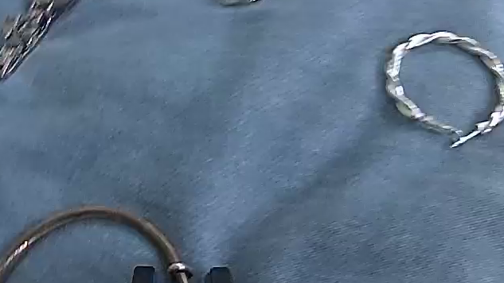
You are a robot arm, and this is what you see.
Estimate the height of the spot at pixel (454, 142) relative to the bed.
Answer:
0.0 cm.
